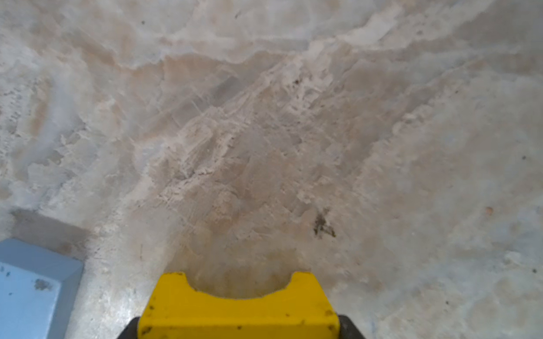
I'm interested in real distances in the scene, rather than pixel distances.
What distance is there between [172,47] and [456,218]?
0.402 feet

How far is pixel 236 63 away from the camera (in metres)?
0.103

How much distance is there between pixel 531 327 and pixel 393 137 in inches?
3.75

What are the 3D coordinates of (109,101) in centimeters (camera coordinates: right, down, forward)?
(-5.8, -2.2, 9.8)

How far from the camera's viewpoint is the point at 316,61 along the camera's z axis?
107mm

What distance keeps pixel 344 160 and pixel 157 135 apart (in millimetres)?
70

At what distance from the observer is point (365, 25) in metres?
0.108

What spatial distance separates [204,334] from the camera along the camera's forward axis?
0.079 m

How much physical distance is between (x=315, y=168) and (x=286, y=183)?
12 millimetres

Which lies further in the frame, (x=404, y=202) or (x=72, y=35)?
(x=404, y=202)

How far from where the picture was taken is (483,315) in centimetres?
12.9

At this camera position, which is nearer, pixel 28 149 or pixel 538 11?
pixel 28 149

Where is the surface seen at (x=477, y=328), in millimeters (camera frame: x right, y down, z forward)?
(82, 60, 129)

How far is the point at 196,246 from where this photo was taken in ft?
0.356

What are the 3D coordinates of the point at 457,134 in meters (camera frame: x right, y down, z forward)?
(0.068, -0.012, 0.118)

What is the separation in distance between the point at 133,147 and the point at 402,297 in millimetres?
117

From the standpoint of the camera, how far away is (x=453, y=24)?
11.2cm

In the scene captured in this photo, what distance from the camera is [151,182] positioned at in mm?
103

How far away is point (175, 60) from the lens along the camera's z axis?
0.327ft

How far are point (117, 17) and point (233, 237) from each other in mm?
84
